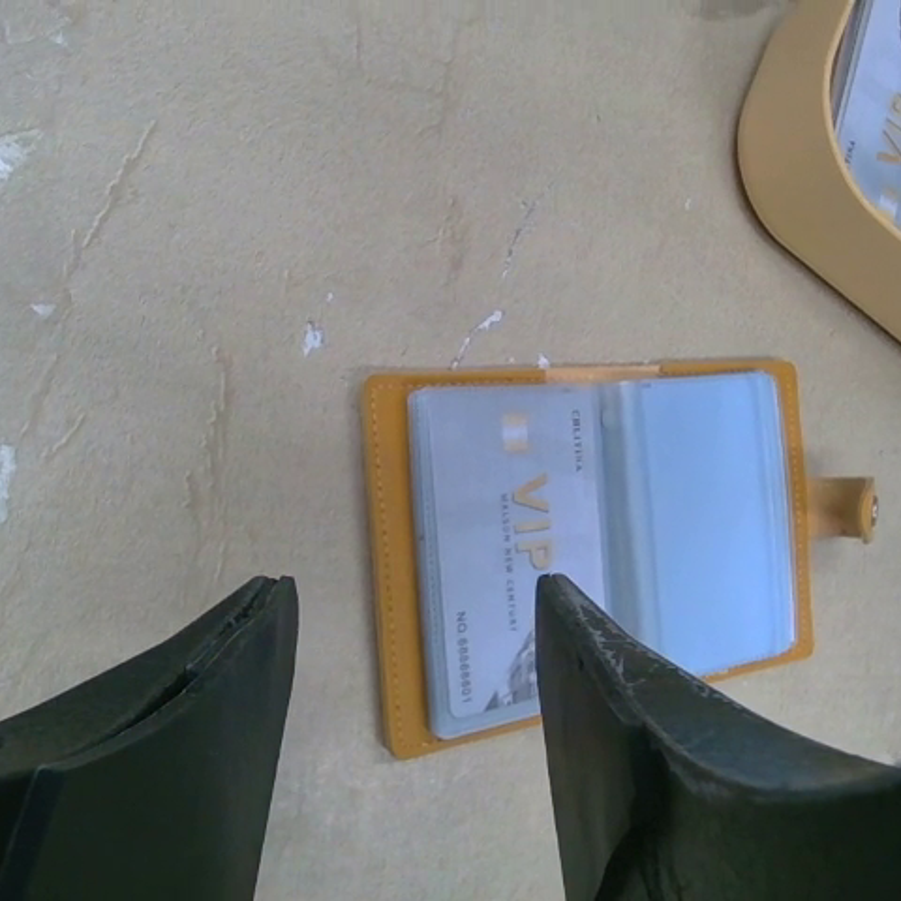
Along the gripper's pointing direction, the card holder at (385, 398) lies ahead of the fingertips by seventy-six millimetres.
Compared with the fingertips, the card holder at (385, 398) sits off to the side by eleven millimetres to the left.
